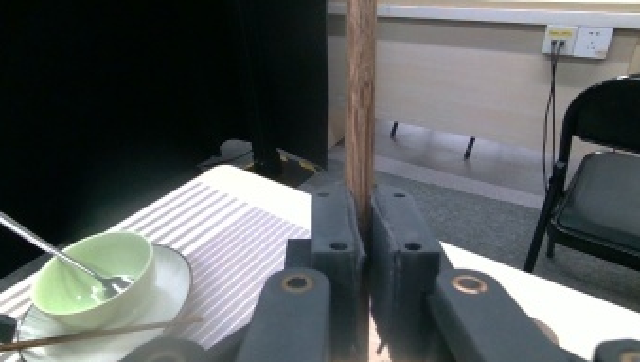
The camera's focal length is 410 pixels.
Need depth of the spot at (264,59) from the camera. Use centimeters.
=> 161.3 centimeters.
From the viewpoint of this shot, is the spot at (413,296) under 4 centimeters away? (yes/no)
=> No.
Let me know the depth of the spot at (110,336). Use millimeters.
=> 418 millimeters.
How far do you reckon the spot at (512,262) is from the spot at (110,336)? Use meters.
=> 1.244 meters.
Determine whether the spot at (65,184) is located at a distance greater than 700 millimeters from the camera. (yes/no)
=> Yes.
